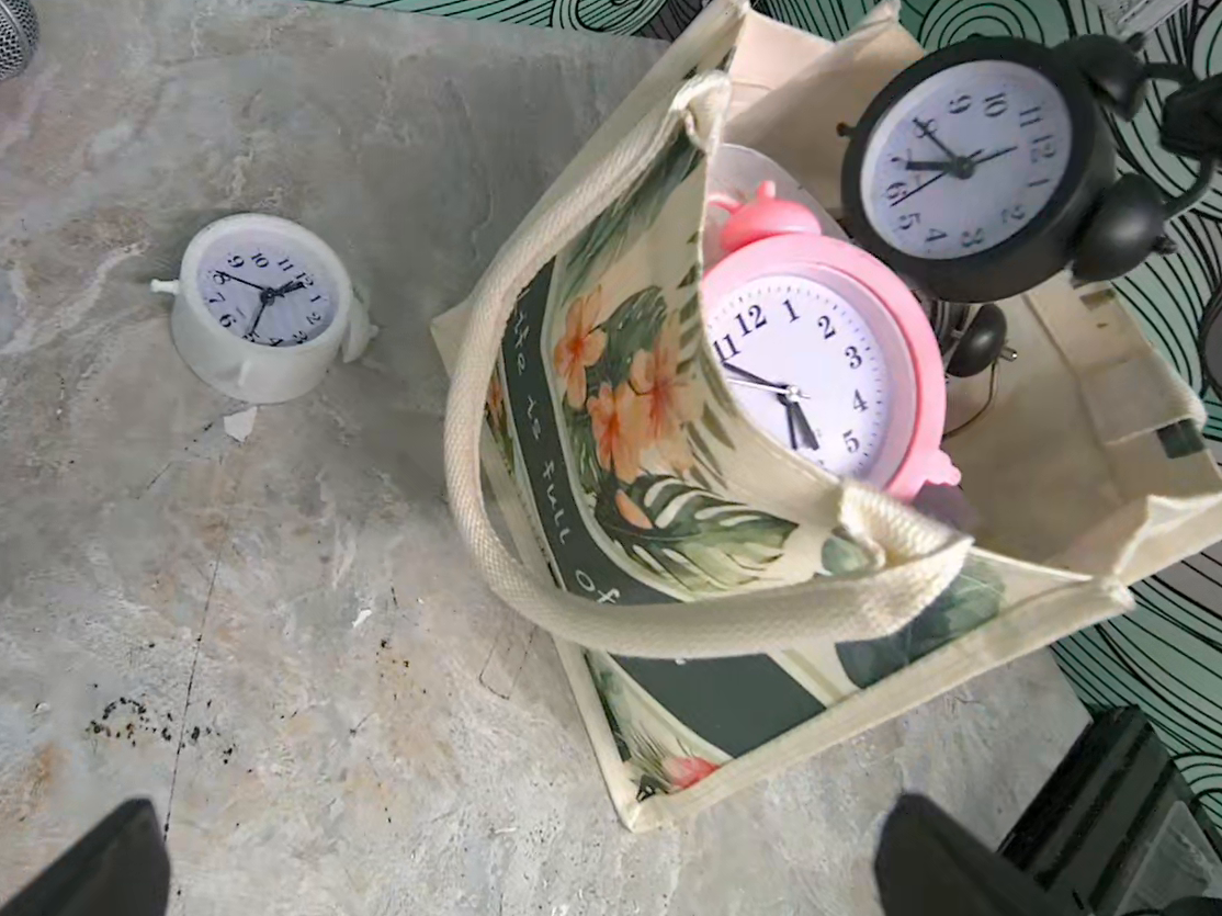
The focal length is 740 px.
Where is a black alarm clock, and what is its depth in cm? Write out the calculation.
Location: (987, 190)
Endpoints: (1001, 37), (1033, 285)
Size in pixels = sqrt((1033 - 1001)^2 + (285 - 37)^2) = 250 px
Actual size ≈ 8.9 cm
Distance = focal length * actual size / size in pixels = 740 * 8.9 / 250 = 26.3 cm
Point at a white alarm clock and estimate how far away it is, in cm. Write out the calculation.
Location: (270, 318)
Endpoints: (184, 359), (335, 255)
Size in pixels = sqrt((335 - 184)^2 + (359 - 255)^2) = 183 px
Actual size ≈ 9.3 cm
Distance = focal length * actual size / size in pixels = 740 * 9.3 / 183 = 37.6 cm
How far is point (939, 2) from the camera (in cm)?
64.5
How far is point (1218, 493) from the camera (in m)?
0.261
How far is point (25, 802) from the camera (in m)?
0.278
